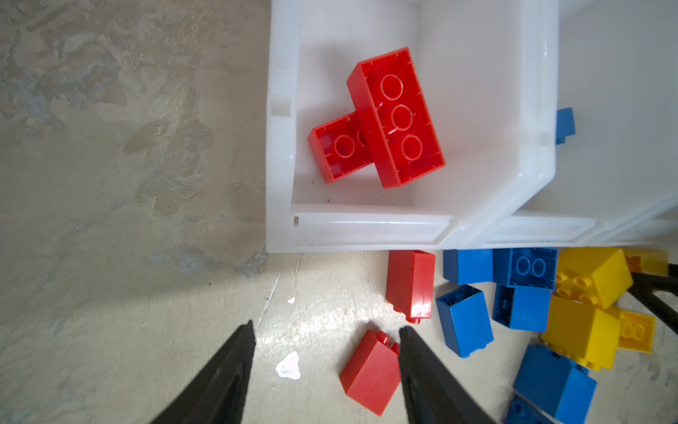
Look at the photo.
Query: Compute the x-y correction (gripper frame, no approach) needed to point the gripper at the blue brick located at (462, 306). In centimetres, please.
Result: right by 10.2 cm, down by 5.5 cm
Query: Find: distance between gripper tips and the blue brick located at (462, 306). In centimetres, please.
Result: 13.3 cm
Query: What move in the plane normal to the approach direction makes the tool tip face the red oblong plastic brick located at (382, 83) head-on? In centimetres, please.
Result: right by 3.1 cm, up by 8.6 cm
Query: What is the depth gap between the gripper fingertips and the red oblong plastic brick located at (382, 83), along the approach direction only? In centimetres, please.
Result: 8.1 cm
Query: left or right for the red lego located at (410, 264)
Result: right
